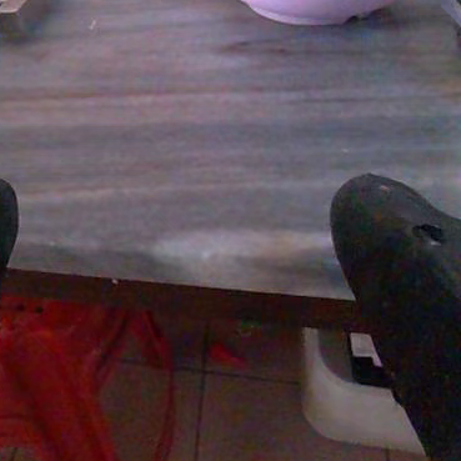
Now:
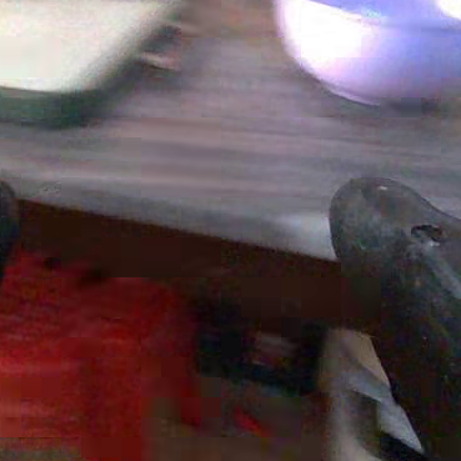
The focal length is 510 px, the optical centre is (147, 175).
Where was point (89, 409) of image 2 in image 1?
[31, 408]
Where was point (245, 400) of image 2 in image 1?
[218, 334]
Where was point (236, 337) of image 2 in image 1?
hidden
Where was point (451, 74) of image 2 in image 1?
out of view
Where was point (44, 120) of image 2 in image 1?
out of view
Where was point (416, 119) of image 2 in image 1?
[360, 41]
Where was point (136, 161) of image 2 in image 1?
out of view
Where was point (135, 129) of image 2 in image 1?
out of view
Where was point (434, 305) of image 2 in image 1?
on the gripper
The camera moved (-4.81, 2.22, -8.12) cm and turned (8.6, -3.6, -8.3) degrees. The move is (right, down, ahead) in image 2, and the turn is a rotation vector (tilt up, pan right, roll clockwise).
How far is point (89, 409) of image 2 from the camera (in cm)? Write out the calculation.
Same point in image 1: (31, 408)
Lens distortion: small
Without the rotation = (31, 408) rotated by (-8.6, 3.6, 8.3) degrees = (16, 484)
Parallax in y = 484 - 409 = 75 px
Pixels from centre = 484 - 175 = 309 px
Depth = (focal length × move down - pixels from centre × move ahead) / parallax = (510 × 2.22 - 309 × (-8.12)) / 75 = (1132.2 - (-2509.08)) / 75 = 3641.28 / 75 = 48.6 cm
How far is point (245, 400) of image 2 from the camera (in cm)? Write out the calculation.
Same point in image 1: (218, 334)
Lens distortion: small
Without the rotation = (218, 334) rotated by (-8.6, 3.6, 8.3) degrees = (225, 437)
Parallax in y = 437 - 400 = 37 px
Pixels from centre = 437 - 175 = 262 px
Depth = (focal length × move down - pixels from centre × move ahead) / parallax = (510 × 2.22 - 262 × (-8.12)) / 37 = (1132.2 - (-2127.44)) / 37 = 3259.64 / 37 = 88.1 cm
